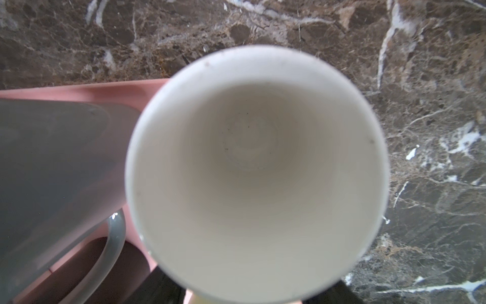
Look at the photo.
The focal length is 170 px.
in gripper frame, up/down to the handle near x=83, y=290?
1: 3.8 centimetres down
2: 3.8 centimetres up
1: 3.8 centimetres down
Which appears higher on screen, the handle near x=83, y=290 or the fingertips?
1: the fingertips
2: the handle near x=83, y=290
1: the fingertips
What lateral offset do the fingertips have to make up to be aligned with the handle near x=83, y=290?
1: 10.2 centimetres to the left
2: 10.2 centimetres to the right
1: 10.2 centimetres to the left
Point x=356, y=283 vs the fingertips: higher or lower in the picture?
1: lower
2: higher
1: lower
